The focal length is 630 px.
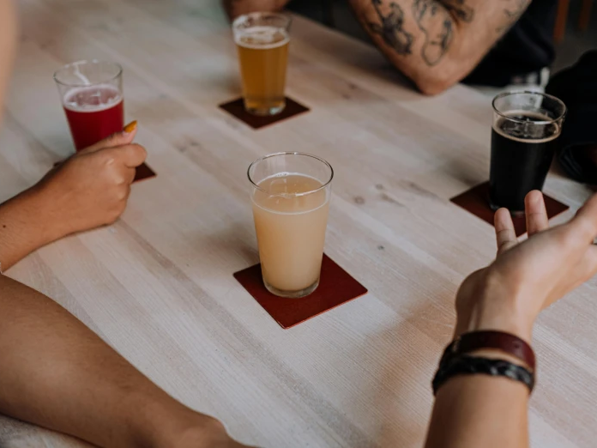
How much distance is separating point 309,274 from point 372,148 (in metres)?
0.45

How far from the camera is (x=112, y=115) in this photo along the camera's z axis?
3.91 feet

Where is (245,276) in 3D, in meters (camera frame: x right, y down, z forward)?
(-0.08, 0.08, 0.94)

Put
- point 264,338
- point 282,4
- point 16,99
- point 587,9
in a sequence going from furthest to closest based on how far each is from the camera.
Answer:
point 587,9 > point 282,4 > point 16,99 > point 264,338

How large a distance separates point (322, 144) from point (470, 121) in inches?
13.0

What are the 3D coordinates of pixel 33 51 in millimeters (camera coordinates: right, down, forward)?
(-716, -468, 1720)

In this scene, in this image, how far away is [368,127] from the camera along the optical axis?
1323mm

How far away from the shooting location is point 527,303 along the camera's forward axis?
66 centimetres

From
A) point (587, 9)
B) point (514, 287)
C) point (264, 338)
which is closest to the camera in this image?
point (514, 287)

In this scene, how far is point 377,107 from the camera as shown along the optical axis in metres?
1.40

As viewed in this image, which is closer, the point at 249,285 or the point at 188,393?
the point at 188,393

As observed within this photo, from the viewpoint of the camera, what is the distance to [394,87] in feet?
4.92

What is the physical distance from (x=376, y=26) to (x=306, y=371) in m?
0.96

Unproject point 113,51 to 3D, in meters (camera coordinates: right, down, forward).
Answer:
(-0.50, -0.47, 1.71)

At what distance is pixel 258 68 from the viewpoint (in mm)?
1341

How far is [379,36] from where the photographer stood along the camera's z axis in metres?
1.48

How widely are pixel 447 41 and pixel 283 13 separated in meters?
0.65

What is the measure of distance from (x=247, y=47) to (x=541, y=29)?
0.83 metres

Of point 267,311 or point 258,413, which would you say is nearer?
point 258,413

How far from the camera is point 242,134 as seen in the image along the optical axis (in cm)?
132

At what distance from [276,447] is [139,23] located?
1.53 metres

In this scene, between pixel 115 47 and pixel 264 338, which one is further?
pixel 115 47

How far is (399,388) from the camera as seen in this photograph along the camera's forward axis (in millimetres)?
755
